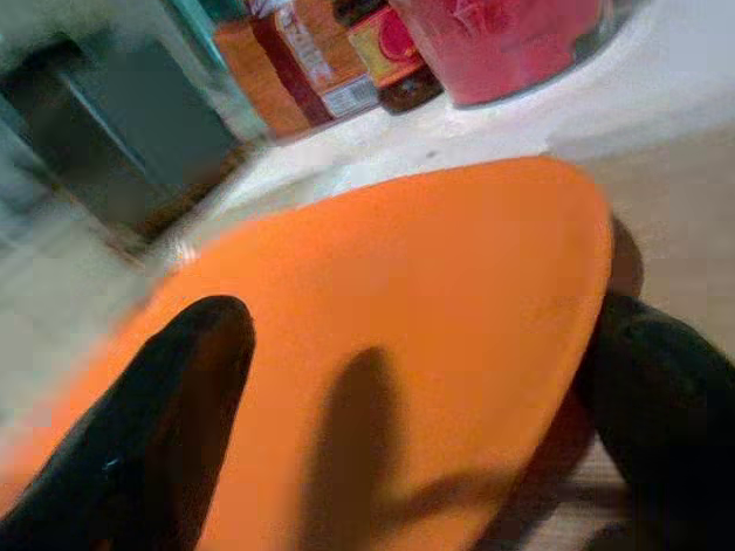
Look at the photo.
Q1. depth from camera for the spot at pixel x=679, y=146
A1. 148 millimetres.

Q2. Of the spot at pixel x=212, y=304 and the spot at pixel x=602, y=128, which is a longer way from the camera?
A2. The spot at pixel x=602, y=128.

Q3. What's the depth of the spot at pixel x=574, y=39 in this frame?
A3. 246 millimetres.

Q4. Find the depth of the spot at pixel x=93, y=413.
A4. 63 millimetres.

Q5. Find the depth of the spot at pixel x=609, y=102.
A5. 202 millimetres.

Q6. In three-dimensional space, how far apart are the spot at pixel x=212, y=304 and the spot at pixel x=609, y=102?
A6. 194 millimetres.

